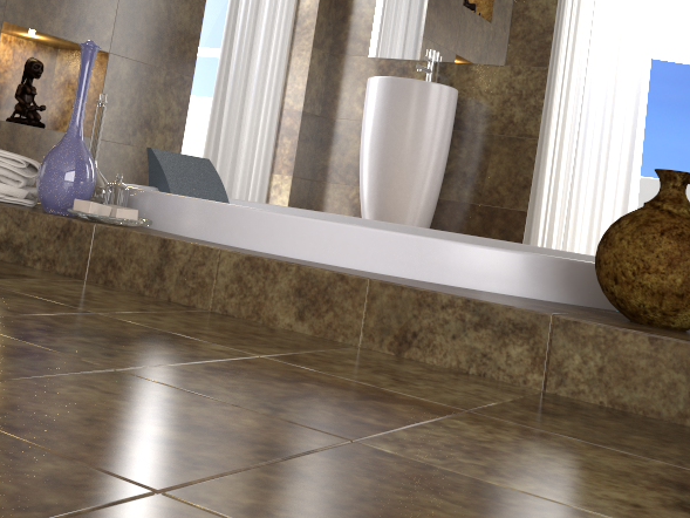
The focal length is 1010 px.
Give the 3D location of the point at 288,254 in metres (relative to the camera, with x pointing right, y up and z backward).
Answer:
(-0.12, 0.01, -2.10)

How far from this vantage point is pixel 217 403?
119cm

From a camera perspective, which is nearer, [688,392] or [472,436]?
[472,436]

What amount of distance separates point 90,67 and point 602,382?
4.38 feet

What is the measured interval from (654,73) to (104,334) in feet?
63.9

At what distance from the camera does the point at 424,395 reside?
4.88 feet

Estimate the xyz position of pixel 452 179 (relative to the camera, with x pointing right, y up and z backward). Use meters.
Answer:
(0.55, 0.41, -5.24)

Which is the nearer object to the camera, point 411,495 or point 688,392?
point 411,495

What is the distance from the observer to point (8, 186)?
2419mm

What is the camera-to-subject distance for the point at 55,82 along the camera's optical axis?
4.15 m

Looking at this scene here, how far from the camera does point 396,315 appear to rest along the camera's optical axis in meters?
1.84

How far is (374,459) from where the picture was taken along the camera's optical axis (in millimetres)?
1063

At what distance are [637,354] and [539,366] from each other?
16 cm

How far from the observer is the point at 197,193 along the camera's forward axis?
129 inches

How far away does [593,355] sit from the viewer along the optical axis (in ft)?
5.53

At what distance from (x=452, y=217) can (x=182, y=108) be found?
5.06ft

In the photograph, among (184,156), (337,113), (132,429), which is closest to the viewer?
(132,429)

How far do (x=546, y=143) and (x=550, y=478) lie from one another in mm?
3989

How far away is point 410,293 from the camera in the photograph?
1833 millimetres

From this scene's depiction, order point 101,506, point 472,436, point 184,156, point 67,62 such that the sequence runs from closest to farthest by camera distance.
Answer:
point 101,506 → point 472,436 → point 184,156 → point 67,62

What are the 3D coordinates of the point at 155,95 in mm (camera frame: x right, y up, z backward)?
(-825, 703, -4319)

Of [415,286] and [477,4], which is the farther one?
[477,4]

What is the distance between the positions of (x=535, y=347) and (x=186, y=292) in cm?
71
